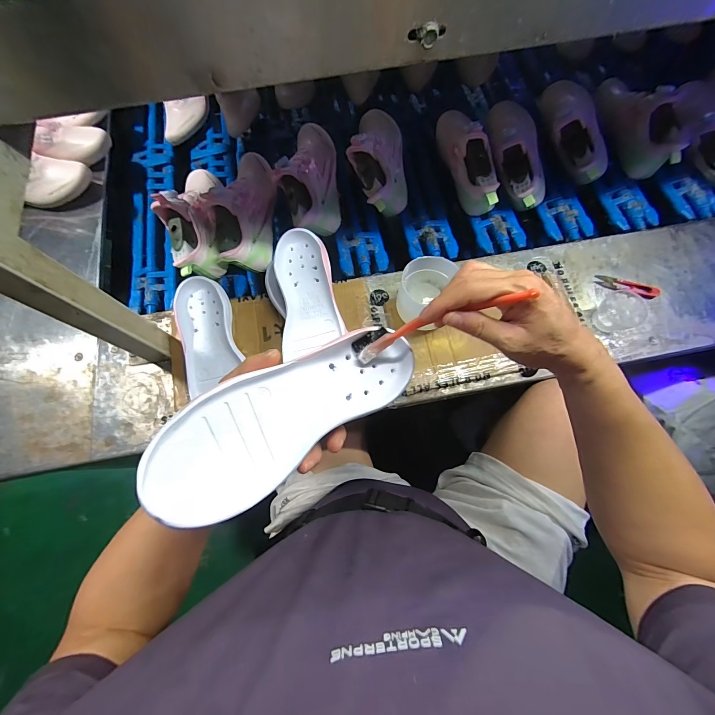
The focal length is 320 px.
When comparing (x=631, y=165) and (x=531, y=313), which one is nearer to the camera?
(x=531, y=313)

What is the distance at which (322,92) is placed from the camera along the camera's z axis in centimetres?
75.2

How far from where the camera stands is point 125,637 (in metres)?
0.284

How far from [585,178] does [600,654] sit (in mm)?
748

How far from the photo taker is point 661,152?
618 millimetres

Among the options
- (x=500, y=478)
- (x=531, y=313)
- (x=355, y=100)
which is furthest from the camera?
(x=355, y=100)

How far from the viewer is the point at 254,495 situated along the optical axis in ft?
0.832

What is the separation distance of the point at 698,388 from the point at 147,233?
114.1 cm

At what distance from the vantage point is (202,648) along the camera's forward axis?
0.210 metres

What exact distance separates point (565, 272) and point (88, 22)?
2.186 ft

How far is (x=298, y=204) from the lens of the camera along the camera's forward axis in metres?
0.585

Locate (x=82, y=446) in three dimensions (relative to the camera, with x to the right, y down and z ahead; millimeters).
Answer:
(-425, 138, 495)

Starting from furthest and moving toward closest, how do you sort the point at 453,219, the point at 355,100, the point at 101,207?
the point at 453,219
the point at 355,100
the point at 101,207

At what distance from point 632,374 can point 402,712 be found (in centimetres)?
79.8

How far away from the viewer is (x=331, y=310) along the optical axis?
1.625ft

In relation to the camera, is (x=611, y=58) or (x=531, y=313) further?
(x=611, y=58)

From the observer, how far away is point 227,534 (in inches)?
41.26

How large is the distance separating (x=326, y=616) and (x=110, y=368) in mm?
518

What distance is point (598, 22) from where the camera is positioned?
299 millimetres

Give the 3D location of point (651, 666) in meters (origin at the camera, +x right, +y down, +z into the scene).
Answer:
(0.172, 0.181, 0.188)

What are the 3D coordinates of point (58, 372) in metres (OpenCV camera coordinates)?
(-0.492, 0.025, 0.527)

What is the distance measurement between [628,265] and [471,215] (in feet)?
0.951

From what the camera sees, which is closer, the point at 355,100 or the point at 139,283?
the point at 139,283
